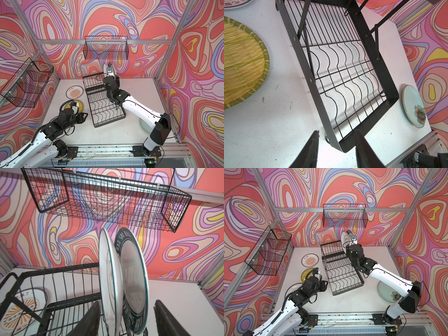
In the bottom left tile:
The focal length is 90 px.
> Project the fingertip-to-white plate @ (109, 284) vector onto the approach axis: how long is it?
10 centimetres
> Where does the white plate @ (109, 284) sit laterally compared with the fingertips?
4 centimetres left
